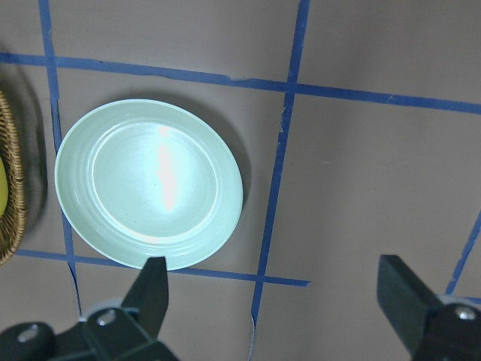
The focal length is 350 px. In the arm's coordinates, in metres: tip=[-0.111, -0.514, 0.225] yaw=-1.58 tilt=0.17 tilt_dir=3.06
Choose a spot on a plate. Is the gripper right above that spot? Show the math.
Plate: at (149, 184)
Where the gripper would land: (264, 137)
Gap right in the picture ~ -0.127 m
Gap up in the picture ~ -0.050 m
Picture right, in the arm's axes = (cos(yaw), sin(yaw)) = (cos(-1.58), sin(-1.58)) = (-0.009, -1.000)
Picture up, in the arm's axes = (-sin(yaw), cos(yaw)) = (1.000, -0.009)
Move = gap right * picture right + gap up * picture up = -0.127 * (-0.009, -1.000) + (-0.050) * (1.000, -0.009) = (-0.049, 0.127) m
Goal = tip + move = (-0.111, -0.514) + (-0.049, 0.127) = (-0.160, -0.387) m
Length of the move = sqrt((-0.049)**2 + 0.127**2) = 0.136 m
Lined up (within 0.02 m)? 0.136 >= 0.02, so no
